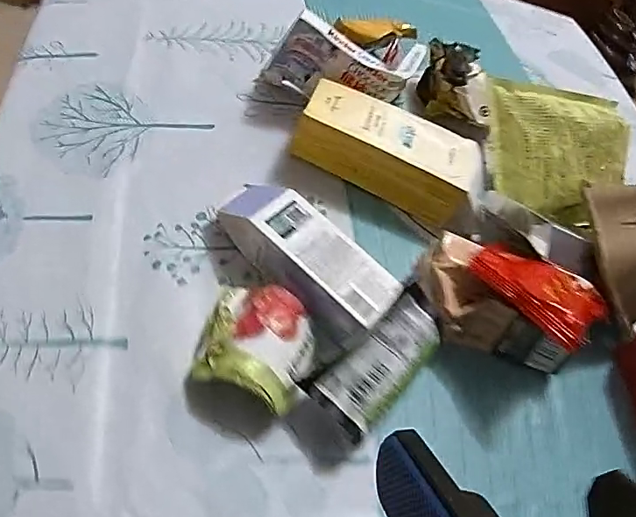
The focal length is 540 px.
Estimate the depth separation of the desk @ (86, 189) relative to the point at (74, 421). 0.064 m
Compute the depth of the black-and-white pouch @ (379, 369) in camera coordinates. 0.234 m
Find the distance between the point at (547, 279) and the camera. 0.252 m
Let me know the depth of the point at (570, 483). 0.259 m
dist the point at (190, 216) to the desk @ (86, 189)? 0.062 m
